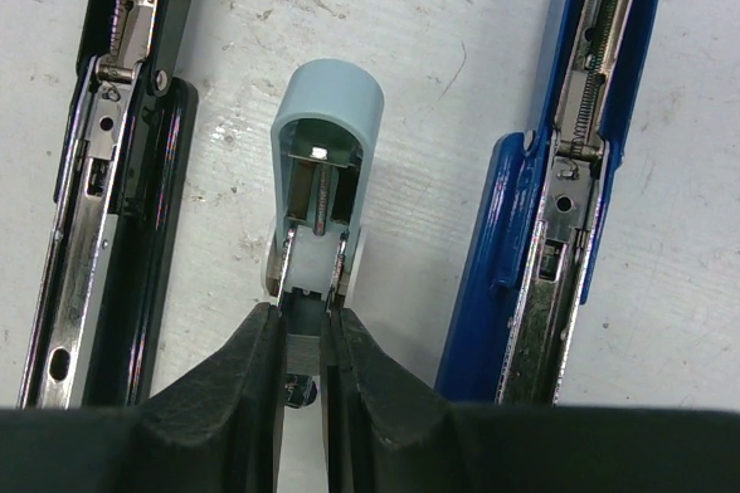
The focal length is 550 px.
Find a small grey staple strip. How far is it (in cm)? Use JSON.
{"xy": [302, 354], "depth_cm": 15.9}
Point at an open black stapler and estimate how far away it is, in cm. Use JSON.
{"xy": [116, 188], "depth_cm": 15.5}
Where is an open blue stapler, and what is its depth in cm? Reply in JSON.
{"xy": [565, 188], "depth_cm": 14.7}
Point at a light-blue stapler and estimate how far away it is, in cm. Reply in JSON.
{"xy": [327, 137], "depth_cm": 11.6}
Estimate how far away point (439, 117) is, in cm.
17.5
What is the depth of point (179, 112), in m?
0.173
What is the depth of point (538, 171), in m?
0.145
